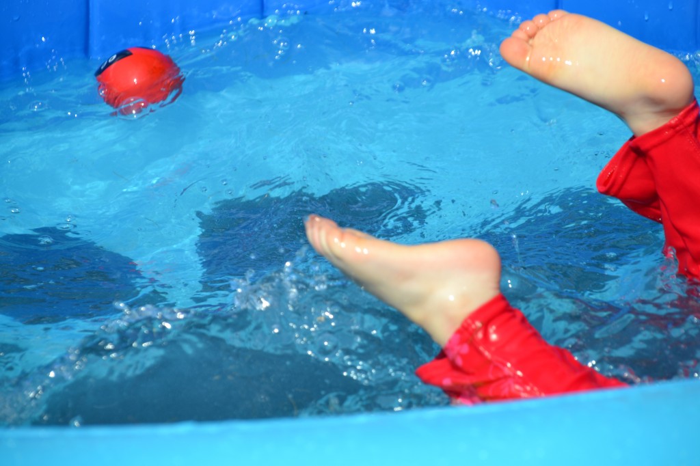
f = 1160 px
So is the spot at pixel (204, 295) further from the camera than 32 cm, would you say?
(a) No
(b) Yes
(b)
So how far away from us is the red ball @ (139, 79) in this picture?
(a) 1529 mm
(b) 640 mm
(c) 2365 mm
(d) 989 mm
(d)
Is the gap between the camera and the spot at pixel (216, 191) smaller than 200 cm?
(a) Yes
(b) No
(a)
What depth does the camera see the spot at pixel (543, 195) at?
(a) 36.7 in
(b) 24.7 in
(a)
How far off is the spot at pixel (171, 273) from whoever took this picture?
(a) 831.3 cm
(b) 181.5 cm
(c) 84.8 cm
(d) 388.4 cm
(c)
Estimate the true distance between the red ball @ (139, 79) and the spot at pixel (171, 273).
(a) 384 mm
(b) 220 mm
(b)
